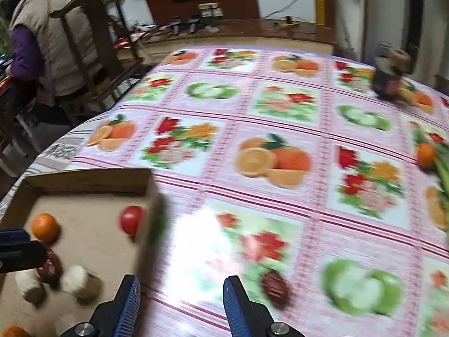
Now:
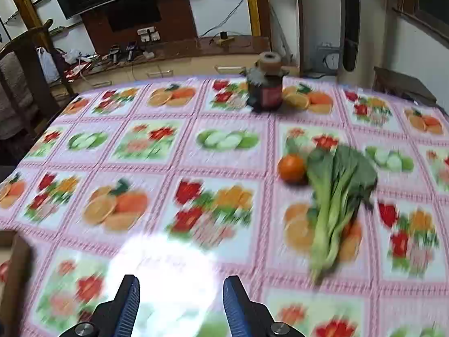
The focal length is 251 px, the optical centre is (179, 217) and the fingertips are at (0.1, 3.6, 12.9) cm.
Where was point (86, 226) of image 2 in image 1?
[241, 178]
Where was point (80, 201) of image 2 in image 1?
[223, 150]
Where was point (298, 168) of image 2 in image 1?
[431, 156]
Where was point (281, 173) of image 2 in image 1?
[420, 158]
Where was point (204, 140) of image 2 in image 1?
[345, 113]
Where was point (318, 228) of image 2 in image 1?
out of view
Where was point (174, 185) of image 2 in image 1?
[331, 149]
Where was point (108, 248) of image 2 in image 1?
[278, 204]
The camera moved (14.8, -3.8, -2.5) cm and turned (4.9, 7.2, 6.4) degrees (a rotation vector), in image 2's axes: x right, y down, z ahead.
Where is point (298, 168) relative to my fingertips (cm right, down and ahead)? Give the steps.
Same point in image 1: (431, 156)
Lens distortion: too large to triangulate
Estimated depth: about 24.7 cm
Right of the camera: about 12.9 cm
Down from the camera: about -5.3 cm
Offset = (right, down, depth) - fingertips = (12.9, -5.3, 24.7) - (0.1, 3.6, 12.9) = (12.8, -8.9, 11.8) cm
Between the fingers? no
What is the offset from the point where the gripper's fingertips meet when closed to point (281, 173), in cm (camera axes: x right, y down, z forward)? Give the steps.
Same point in image 1: (420, 158)
Lens distortion: too large to triangulate
Estimated depth: about 26.1 cm
Right of the camera: about 11.5 cm
Down from the camera: about -5.0 cm
Offset = (right, down, depth) - fingertips = (11.5, -5.0, 26.1) - (0.1, 3.6, 12.9) = (11.4, -8.6, 13.2) cm
Between the fingers? no
